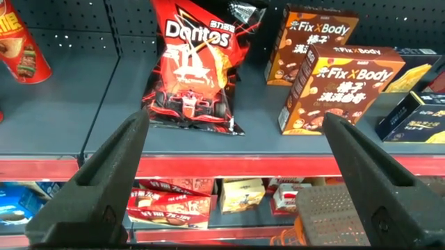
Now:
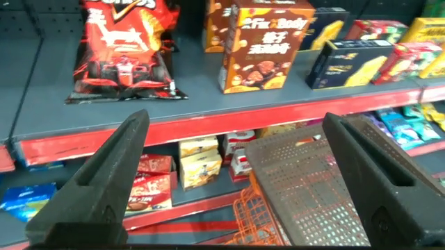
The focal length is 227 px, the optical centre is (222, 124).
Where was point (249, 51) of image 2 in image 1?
[319, 98]
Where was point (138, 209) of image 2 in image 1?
[175, 224]
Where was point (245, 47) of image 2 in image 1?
[314, 94]
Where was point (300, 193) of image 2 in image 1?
out of view
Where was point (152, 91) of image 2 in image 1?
[211, 125]
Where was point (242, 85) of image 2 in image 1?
[303, 128]
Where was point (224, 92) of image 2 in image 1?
[283, 132]
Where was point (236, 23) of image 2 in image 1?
[311, 70]
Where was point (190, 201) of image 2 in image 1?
[226, 226]
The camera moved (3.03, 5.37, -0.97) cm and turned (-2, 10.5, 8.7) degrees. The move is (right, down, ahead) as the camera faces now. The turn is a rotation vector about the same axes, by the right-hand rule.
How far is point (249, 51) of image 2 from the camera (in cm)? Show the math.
Same point in image 1: (319, 98)
Lens distortion: small
With the camera's turn undone = (319, 98) rotated by (2, -10.5, -8.7) degrees = (268, 81)
Parallax in y = 81 - 51 = 30 px
Pixels from centre = 81 - 124 = -43 px
Depth = (focal length * move down - pixels from centre * move ahead) / parallax = (227 * 5.37 - (-43) * (-0.97)) / 30 = (1218.99 - 41.71) / 30 = 1177.28 / 30 = 39.2 cm
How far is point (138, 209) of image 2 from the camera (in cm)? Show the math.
Same point in image 1: (175, 224)
Lens distortion: small
With the camera's turn undone = (175, 224) rotated by (2, -10.5, -8.7) degrees = (147, 229)
Parallax in y = 229 - 209 = 20 px
Pixels from centre = 229 - 124 = 105 px
Depth = (focal length * move down - pixels from centre * move ahead) / parallax = (227 * 5.37 - 105 * (-0.97)) / 20 = (1218.99 - (-101.85)) / 20 = 1320.84 / 20 = 66.0 cm
